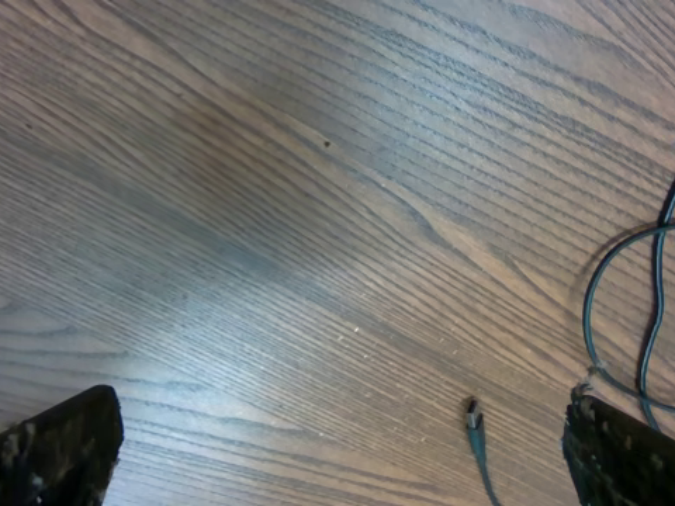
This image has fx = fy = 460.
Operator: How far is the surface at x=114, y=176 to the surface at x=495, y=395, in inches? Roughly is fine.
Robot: About 10 inches.
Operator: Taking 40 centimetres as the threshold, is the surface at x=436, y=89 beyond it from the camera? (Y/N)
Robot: N.
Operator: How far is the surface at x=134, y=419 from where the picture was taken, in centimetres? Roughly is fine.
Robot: About 28 centimetres.
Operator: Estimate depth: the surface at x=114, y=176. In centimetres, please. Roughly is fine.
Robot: About 23 centimetres.
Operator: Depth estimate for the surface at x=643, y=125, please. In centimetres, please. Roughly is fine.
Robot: About 24 centimetres.
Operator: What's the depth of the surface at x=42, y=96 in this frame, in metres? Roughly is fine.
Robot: About 0.22 metres.
